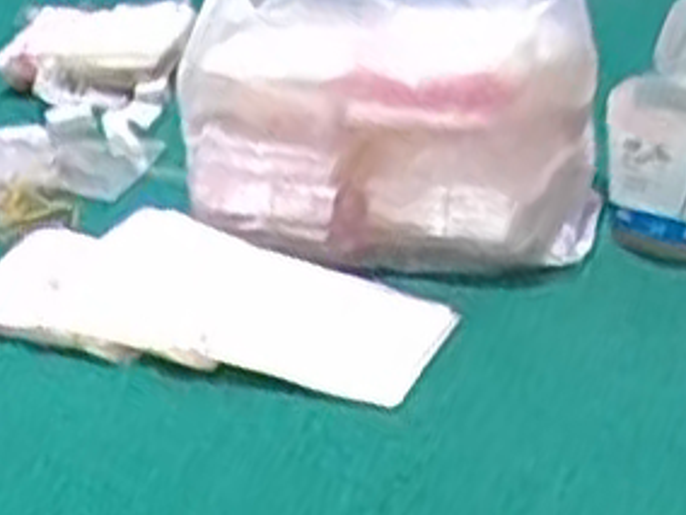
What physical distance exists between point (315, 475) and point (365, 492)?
0.073 feet

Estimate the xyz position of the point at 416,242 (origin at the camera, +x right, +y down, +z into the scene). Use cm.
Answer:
(3.4, -0.7, 70.1)

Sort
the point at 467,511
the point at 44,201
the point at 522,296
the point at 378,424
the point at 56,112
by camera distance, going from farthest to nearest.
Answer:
the point at 56,112 → the point at 44,201 → the point at 522,296 → the point at 378,424 → the point at 467,511

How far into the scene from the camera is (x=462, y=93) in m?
0.675

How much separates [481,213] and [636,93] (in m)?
0.091

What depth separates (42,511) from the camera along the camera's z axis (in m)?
0.547

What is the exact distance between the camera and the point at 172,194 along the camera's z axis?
78.9cm

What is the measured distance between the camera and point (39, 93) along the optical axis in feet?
3.083

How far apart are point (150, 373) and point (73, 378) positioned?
0.033m

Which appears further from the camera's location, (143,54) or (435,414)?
(143,54)

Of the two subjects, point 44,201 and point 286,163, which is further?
point 44,201

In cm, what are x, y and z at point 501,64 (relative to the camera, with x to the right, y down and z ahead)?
(7.2, -8.8, 70.0)

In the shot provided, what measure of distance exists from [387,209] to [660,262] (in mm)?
127

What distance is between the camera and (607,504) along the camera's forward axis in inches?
20.82

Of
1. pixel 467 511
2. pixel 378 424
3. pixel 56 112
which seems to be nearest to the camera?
pixel 467 511

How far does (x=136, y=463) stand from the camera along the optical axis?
1.881ft

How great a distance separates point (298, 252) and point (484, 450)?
0.185 metres

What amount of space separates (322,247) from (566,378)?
0.151 metres

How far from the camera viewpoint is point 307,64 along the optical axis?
2.363 ft

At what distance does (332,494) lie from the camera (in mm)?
541

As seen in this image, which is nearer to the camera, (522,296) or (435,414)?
(435,414)

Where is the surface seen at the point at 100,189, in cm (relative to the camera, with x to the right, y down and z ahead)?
(-13.2, -3.7, 83.2)

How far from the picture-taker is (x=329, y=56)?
0.714 m
